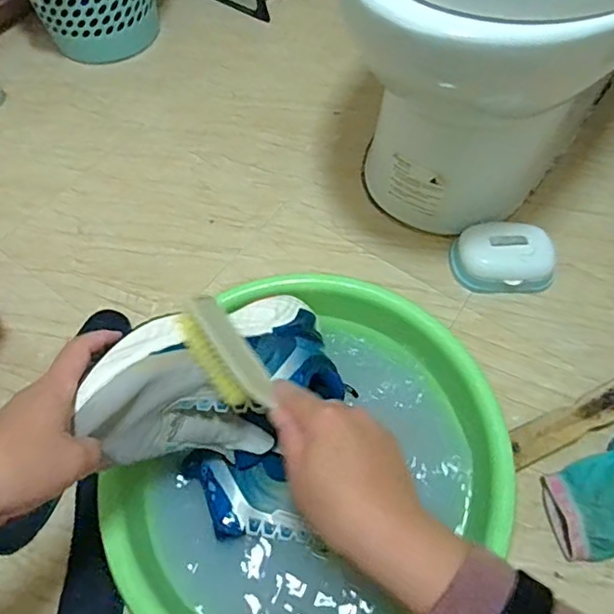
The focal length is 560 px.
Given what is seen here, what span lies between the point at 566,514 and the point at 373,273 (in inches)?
14.21

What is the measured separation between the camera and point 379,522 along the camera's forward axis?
34.8 cm

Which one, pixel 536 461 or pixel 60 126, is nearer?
pixel 536 461

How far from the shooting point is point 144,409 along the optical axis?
44.2 cm

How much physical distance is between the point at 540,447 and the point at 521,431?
2.5cm

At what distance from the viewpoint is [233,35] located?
3.241 ft

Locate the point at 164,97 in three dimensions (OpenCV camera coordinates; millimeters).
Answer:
(-245, -360, 919)

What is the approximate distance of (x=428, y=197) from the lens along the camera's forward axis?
0.732 m

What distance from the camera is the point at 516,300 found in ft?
2.455

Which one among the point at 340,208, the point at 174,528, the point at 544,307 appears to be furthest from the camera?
the point at 340,208

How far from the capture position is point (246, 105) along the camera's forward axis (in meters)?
0.915

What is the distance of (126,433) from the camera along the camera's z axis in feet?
1.452

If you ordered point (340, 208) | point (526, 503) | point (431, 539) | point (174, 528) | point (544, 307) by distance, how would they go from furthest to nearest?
point (340, 208), point (544, 307), point (526, 503), point (174, 528), point (431, 539)

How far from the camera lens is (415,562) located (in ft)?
1.086

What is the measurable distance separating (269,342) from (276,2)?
804mm

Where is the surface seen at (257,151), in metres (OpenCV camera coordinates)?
(-0.081, -0.253, 0.876)

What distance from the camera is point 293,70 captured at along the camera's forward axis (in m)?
0.952

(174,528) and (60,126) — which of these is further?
(60,126)

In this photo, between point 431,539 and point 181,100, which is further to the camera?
point 181,100

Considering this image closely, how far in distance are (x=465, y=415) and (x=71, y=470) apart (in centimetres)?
36.3

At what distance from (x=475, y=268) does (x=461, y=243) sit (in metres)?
0.039

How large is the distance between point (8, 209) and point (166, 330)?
0.529m

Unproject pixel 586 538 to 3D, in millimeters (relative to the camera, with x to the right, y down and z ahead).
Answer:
(279, 228, 581)
